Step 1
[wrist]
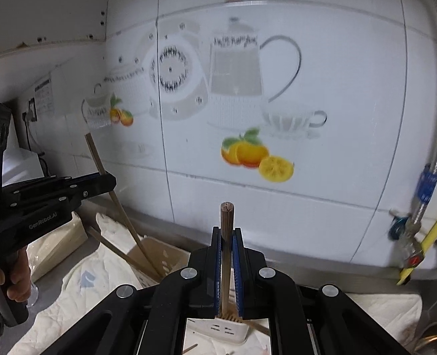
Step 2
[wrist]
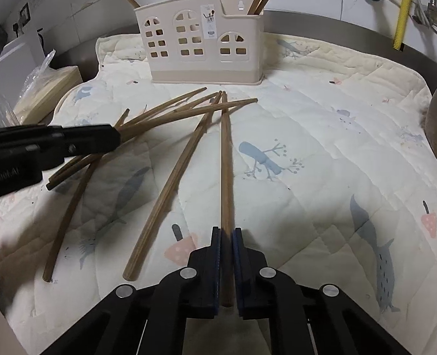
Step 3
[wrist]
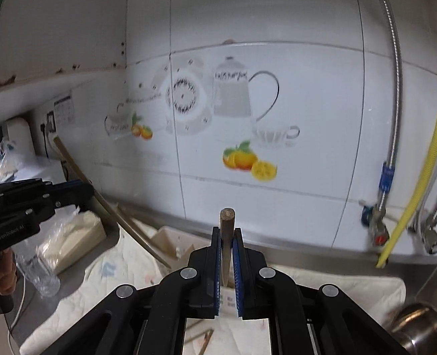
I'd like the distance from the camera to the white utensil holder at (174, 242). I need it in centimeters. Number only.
39.7
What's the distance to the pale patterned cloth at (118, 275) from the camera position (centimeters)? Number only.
42.1
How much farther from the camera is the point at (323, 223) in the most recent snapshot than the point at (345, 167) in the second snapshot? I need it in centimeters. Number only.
18.0
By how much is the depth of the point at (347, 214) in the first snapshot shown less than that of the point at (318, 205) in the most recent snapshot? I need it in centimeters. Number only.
8.8
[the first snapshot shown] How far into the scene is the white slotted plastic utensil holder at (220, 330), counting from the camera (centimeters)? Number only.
23.9
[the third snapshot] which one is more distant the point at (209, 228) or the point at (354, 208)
point at (209, 228)
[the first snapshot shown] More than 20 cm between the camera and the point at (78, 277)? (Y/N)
Y
